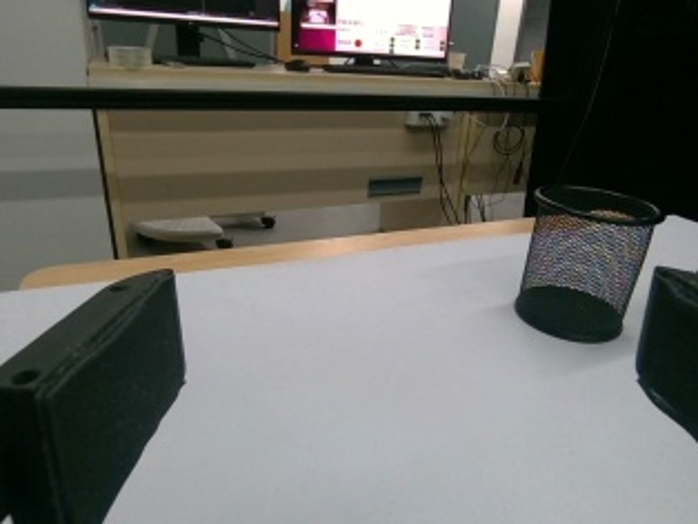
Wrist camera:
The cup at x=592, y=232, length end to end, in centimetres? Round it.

about 12 centimetres

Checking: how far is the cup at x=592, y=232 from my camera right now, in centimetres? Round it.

about 33 centimetres

